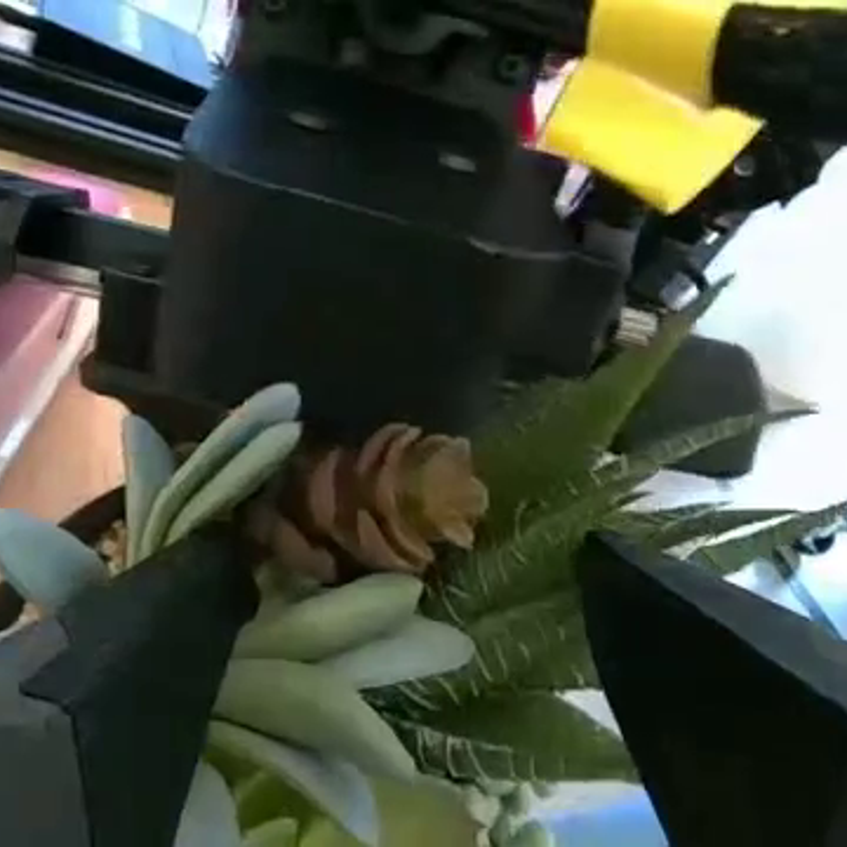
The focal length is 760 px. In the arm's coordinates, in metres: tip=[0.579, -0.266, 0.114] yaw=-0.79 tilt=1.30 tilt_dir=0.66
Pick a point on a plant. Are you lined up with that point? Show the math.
Plant: at (344, 587)
Going straight down, the gripper lands at: (397, 563)
Offset right in the image ≈ -0.008 m
Offset up in the image ≈ -0.005 m
Image right, in the arm's axes = (cos(yaw), sin(yaw)) = (cos(-0.79), sin(-0.79)) = (0.704, -0.710)
Image up, in the arm's axes = (-sin(yaw), cos(yaw)) = (0.710, 0.704)
Move = offset right × image right + offset up × image up = -0.008 × (0.704, -0.710) + (-0.005) × (0.710, 0.704) = (-0.009, 0.002) m
New position = tip + move = (0.579, -0.266) + (-0.009, 0.002) = (0.570, -0.264) m
Distance to move = √((-0.009)² + 0.002²) = 0.009 m
Lined up (within 0.02 m)? 0.009 < 0.02, so yes
